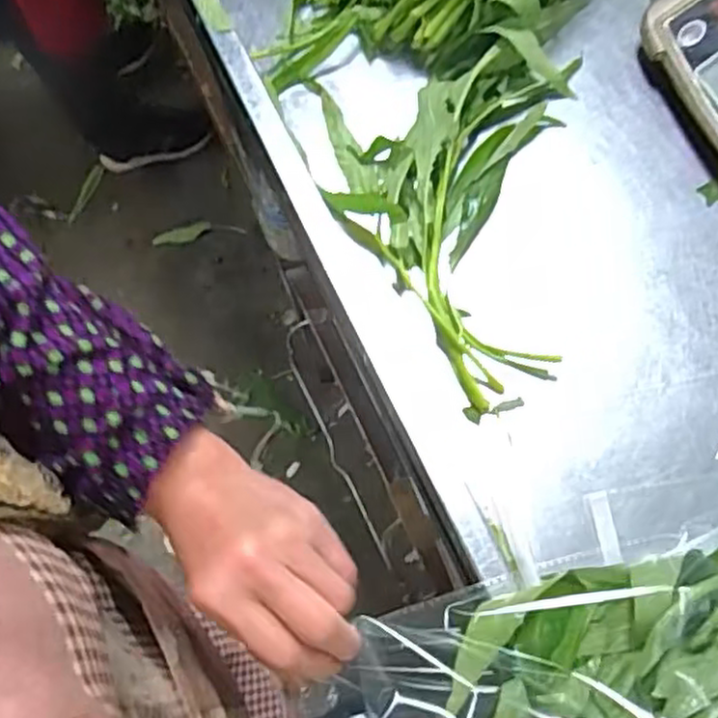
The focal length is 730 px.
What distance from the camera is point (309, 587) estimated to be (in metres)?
0.337

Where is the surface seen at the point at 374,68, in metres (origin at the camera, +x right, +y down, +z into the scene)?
(0.016, -0.240, 0.630)

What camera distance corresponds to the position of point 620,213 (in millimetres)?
560

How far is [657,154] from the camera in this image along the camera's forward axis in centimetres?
57.7

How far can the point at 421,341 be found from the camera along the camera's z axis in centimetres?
66.1

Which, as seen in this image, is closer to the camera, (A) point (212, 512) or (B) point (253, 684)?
(A) point (212, 512)

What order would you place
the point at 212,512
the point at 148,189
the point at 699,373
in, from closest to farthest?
the point at 212,512 < the point at 699,373 < the point at 148,189

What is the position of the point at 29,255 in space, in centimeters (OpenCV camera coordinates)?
(-15.8, -4.8, 36.6)

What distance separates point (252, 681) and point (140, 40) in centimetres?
137.7

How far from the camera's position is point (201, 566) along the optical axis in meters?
0.331

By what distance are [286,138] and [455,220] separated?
144 millimetres

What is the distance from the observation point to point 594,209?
56.5 cm

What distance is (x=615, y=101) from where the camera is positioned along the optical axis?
1.973ft

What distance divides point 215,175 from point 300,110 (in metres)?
0.900

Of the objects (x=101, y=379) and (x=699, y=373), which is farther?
(x=699, y=373)

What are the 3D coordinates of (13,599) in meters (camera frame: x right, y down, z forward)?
(-0.117, 0.083, 0.249)

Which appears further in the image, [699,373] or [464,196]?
[464,196]

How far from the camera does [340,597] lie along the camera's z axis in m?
0.346

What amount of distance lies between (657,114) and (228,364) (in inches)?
34.98

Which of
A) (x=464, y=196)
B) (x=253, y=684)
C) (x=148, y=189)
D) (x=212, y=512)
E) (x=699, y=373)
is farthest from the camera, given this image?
(x=148, y=189)

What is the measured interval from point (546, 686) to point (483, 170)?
37.9 cm

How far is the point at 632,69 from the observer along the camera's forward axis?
614 mm

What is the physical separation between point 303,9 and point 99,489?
1.515 ft
